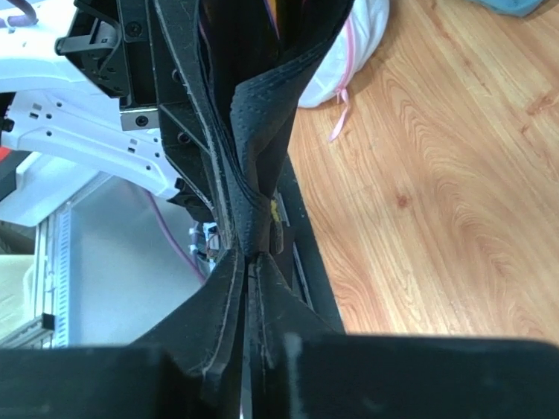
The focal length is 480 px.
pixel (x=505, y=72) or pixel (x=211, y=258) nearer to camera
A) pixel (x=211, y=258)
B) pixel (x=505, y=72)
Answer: B
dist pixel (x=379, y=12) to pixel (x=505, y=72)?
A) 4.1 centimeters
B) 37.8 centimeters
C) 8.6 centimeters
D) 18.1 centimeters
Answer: D
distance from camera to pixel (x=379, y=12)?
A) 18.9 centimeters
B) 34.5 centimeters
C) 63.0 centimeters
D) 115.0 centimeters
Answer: C
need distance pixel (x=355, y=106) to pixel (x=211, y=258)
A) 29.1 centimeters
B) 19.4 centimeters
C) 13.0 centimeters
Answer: A
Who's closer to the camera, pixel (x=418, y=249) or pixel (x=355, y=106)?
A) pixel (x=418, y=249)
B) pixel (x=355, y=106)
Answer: A
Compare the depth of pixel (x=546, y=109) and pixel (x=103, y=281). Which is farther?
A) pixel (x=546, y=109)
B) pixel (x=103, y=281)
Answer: B
